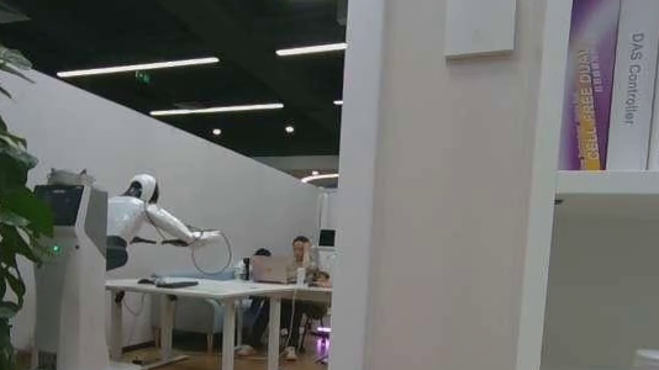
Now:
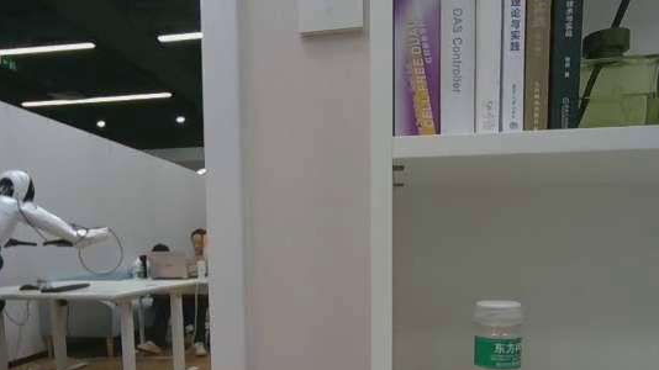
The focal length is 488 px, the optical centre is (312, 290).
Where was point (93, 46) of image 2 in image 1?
[216, 60]
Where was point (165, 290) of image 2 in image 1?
[266, 293]
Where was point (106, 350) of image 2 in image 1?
[206, 346]
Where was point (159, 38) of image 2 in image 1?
[277, 53]
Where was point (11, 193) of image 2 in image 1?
[139, 194]
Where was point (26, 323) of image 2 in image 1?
[140, 314]
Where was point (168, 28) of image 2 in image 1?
[285, 44]
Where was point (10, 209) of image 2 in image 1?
[138, 209]
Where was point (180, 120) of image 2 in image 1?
[289, 130]
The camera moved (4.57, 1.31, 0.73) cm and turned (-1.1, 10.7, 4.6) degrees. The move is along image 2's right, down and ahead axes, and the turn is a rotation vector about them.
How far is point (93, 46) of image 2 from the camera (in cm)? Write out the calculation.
Same point in image 1: (216, 60)
Lens distortion: small
Without the rotation = (216, 60) rotated by (1.1, -10.7, -4.6) degrees = (95, 47)
Shift in x = 95 - 93 = 2 px, too small to triangulate
Depth ≈ 571.8 cm
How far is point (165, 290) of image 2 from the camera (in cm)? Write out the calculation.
Same point in image 1: (266, 293)
Lens distortion: small
Without the rotation = (266, 293) rotated by (1.1, -10.7, -4.6) degrees = (171, 291)
Shift in x = 171 - 165 = 6 px, too small to triangulate
Depth ≈ 334.8 cm
